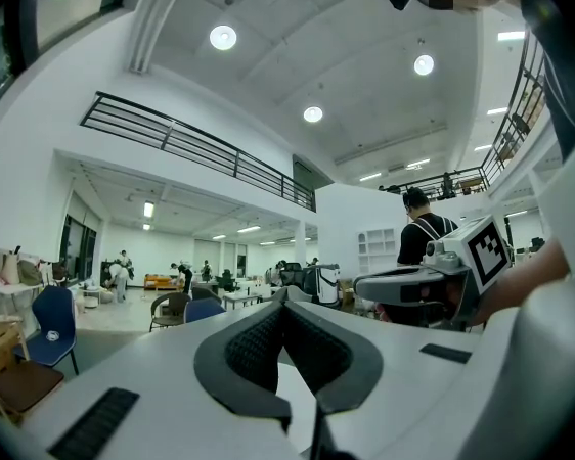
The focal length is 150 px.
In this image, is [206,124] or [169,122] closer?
[169,122]

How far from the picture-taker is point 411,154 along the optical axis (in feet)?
21.461

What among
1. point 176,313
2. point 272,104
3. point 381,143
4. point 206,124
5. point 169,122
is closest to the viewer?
point 176,313

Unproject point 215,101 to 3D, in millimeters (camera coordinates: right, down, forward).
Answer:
(-1934, -3485, 3189)

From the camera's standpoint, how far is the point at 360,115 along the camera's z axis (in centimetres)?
494.3

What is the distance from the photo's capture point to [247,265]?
7574 mm

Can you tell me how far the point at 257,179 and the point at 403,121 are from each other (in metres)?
6.598

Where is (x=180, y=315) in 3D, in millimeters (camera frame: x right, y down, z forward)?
(-1588, 1301, 1870)

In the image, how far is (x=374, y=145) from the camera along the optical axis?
6.492 meters

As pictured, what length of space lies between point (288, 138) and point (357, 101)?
3.003 m

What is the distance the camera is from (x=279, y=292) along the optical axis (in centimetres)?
239.0

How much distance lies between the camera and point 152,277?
516.5cm

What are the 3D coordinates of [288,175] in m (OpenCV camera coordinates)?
(0.025, -1.944, 5.283)

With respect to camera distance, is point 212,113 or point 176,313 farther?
point 212,113

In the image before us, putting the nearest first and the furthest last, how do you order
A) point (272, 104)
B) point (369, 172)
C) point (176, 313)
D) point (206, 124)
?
1. point (176, 313)
2. point (206, 124)
3. point (272, 104)
4. point (369, 172)

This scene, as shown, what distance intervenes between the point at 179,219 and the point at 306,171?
6415 mm

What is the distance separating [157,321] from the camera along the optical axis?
56.84 inches

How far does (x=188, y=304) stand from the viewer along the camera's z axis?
1089 mm

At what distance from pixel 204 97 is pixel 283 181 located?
3.380 metres

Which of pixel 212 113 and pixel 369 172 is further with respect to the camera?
pixel 369 172

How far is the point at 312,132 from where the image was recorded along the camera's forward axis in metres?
6.028

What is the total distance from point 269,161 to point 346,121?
3827mm

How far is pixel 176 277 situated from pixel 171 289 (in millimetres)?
610
